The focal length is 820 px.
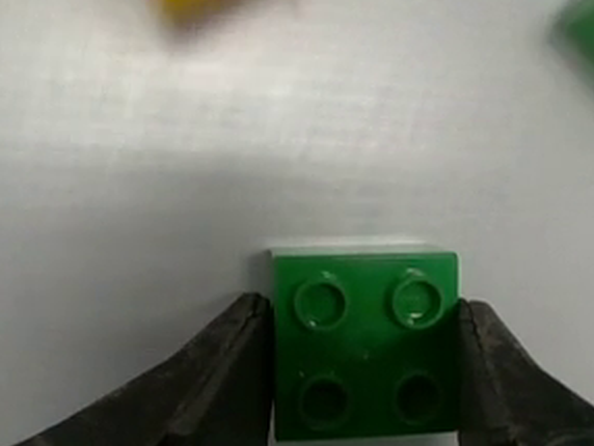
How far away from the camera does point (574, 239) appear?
0.159 metres

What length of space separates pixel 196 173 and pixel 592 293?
82 mm

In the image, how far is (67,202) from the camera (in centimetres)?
14.9

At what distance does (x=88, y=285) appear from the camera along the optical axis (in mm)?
150

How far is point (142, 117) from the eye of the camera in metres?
0.150

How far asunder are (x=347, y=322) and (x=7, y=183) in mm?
64

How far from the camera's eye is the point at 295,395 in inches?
5.42

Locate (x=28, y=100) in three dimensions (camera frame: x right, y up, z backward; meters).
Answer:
(-0.046, 0.021, -0.148)

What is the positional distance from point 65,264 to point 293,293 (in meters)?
0.042

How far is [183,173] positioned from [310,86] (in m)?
0.028

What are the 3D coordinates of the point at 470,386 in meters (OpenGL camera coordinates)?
(0.024, -0.023, -0.113)

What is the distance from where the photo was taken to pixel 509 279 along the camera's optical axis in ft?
0.518

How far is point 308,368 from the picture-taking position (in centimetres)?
13.8

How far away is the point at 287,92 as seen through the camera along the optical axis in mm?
152

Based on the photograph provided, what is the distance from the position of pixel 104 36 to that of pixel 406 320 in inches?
2.86

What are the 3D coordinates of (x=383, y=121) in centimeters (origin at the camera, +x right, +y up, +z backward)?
(1.7, 1.9, -15.4)

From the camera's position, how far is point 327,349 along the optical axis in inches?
5.42

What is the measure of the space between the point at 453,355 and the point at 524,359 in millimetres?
32
